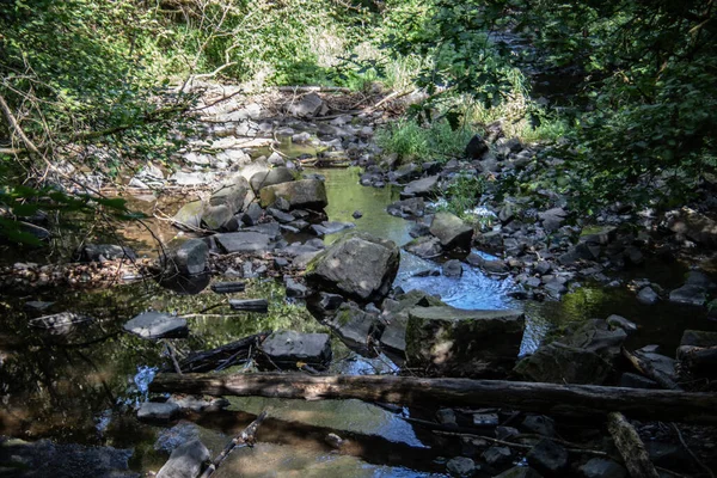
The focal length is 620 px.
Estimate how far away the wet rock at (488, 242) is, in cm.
690.2
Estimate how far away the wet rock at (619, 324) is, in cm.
490.2
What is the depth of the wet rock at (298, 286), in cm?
556.2
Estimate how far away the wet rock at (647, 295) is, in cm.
551.0
